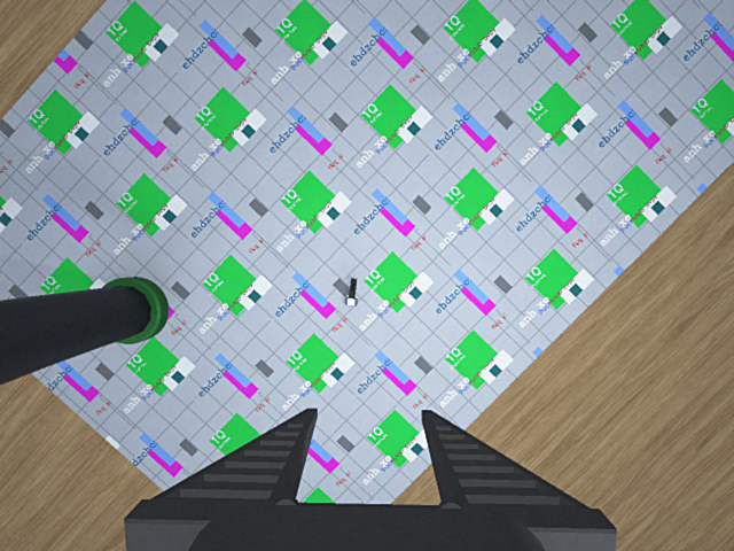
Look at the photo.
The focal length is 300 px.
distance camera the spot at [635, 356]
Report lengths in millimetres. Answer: 1233 mm
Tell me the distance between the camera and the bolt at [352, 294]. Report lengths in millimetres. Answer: 410 mm
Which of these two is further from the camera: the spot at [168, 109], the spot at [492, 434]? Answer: The spot at [492, 434]
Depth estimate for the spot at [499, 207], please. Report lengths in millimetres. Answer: 416 mm
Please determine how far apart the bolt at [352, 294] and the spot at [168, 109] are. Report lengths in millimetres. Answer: 352 mm
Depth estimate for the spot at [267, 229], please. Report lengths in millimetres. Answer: 415 mm
